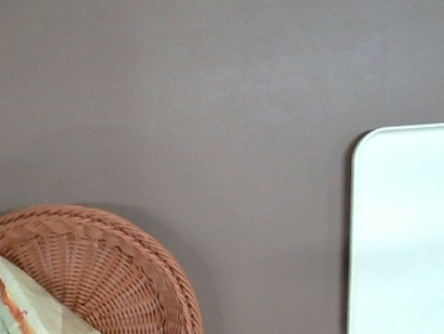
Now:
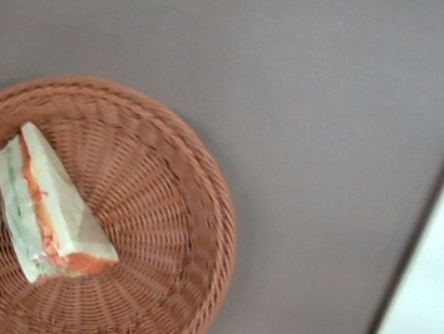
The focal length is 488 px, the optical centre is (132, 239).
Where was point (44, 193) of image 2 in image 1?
[24, 313]
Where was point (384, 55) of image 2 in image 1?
[260, 105]
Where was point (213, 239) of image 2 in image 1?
[176, 298]
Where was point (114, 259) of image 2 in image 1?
out of view
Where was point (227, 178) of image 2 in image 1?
[173, 242]
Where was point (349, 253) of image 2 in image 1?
[297, 267]
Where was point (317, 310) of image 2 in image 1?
[290, 323]
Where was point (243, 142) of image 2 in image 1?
[175, 209]
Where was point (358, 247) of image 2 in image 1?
[302, 260]
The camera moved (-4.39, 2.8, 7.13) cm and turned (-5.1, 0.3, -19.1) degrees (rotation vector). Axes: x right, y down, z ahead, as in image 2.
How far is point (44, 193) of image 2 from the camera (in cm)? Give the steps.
Match in image 1: (24, 313)
Lens distortion: small
Corrected for the turn = (24, 313) rotated by (5.1, -0.3, 19.1) degrees = (11, 230)
Disparity in y = 230 - 193 = 37 px
Pixels from centre = 230 - 239 = -9 px
Depth = (focal length * move down - pixels from centre * move ahead) / disparity = (488 * 2.8 - (-9) * 7.13) / 37 = (1366.4 - (-64.17)) / 37 = 1430.57 / 37 = 38.7 cm
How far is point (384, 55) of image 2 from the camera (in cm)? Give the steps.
Match in image 1: (260, 105)
Lens distortion: small
Corrected for the turn = (260, 105) rotated by (5.1, -0.3, 19.1) degrees = (305, 109)
Disparity in x = 305 - 384 = -79 px
Pixels from centre = 305 - 132 = 173 px
Depth = (focal length * move right - pixels from centre * move ahead) / disparity = (488 * (-4.39) - 173 * 7.13) / (-79) = (-2142.32 - 1233.49) / (-79) = -3375.81 / (-79) = 42.7 cm
